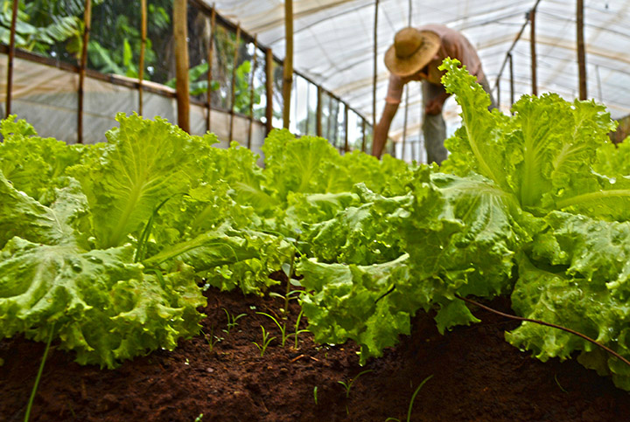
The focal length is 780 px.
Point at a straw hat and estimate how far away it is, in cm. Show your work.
Location: (411, 51)
Endpoints: (387, 67), (436, 33)
Size in pixels = √((436 − 387)² + (67 − 33)²) = 60 px
Physical size ≈ 35.9 cm
Distance from the camera = focal length × physical size ÷ size in pixels = 780 × 35.9 ÷ 60 = 466.7 cm
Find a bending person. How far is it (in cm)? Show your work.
Location: (424, 68)
Endpoints: (379, 155), (438, 24)
Size in pixels = √((438 − 379)² + (155 − 24)²) = 144 px
Physical size ≈ 87.5 cm
Distance from the camera = focal length × physical size ÷ size in pixels = 780 × 87.5 ÷ 144 = 474.0 cm
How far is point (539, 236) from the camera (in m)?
2.313
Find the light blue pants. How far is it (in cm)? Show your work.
Location: (438, 122)
Endpoints: (427, 162), (484, 77)
Size in pixels = √((484 − 427)² + (162 − 77)²) = 102 px
Physical size ≈ 65.1 cm
Distance from the camera = focal length × physical size ÷ size in pixels = 780 × 65.1 ÷ 102 = 497.8 cm
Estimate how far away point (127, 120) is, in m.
2.344
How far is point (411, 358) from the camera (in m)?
2.335
